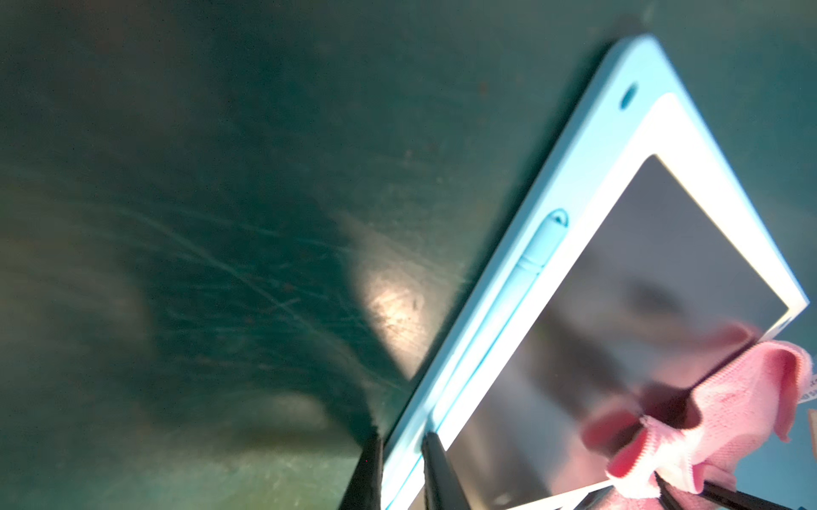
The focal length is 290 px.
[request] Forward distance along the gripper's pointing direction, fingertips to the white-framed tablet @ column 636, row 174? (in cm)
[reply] 1.2 centimeters
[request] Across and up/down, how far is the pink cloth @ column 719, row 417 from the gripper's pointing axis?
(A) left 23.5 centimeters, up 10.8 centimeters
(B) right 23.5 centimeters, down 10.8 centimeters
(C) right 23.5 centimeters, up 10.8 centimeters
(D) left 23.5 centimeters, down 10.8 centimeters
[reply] (B)
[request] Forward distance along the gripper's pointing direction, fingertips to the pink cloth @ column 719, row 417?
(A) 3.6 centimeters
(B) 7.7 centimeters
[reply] (B)
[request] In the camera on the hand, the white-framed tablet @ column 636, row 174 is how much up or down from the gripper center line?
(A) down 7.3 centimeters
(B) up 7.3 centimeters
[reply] (B)
